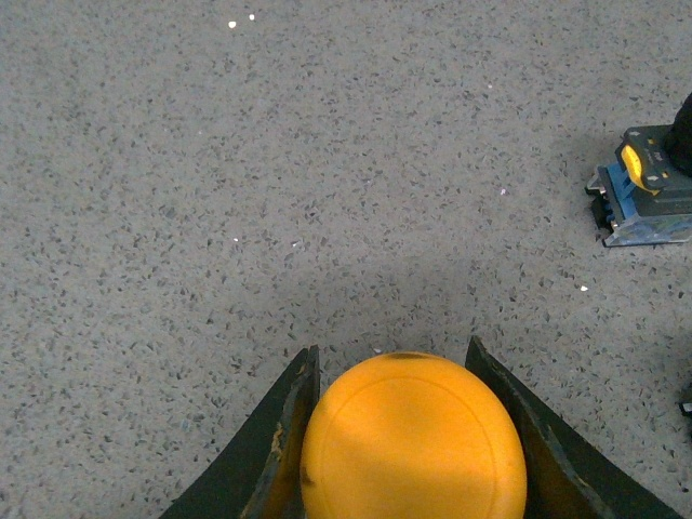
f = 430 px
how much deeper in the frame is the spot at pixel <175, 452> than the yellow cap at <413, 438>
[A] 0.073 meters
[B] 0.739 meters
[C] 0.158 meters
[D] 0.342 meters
A
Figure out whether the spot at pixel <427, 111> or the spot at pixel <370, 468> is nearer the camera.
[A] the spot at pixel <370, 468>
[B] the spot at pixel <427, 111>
A
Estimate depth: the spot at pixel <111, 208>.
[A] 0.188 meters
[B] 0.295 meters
A
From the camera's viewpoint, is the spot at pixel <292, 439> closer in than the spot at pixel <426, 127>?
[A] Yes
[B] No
A
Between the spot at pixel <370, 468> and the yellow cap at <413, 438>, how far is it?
0.009 meters
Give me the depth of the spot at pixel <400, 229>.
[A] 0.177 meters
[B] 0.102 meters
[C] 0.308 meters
A
